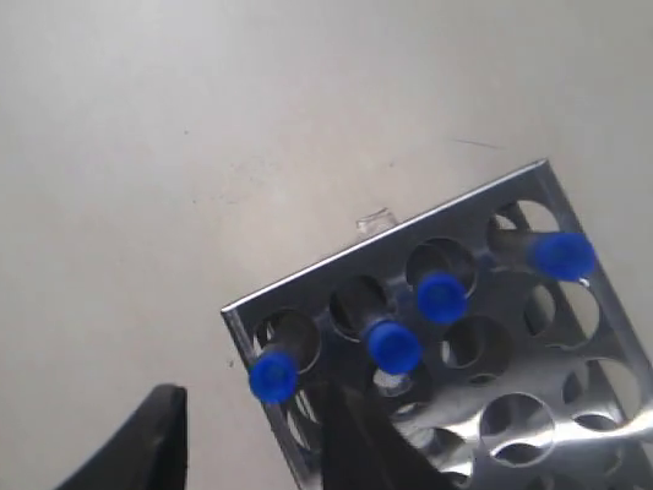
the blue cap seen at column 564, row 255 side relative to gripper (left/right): Right
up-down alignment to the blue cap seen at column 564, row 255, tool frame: Up: 2.4 centimetres
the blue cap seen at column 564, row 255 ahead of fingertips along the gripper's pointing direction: 3.5 centimetres
